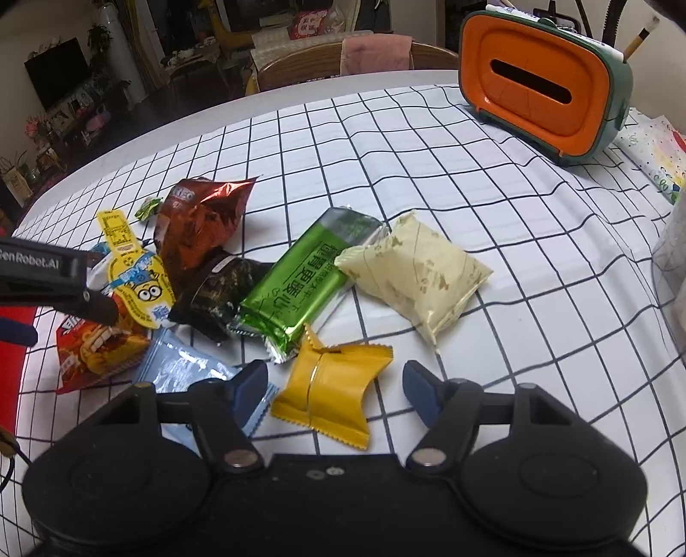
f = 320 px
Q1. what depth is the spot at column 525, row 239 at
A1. 21.4 centimetres.

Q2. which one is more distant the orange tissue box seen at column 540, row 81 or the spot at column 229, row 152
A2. The spot at column 229, row 152.

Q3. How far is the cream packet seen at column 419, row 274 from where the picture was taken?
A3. 16.1 centimetres.

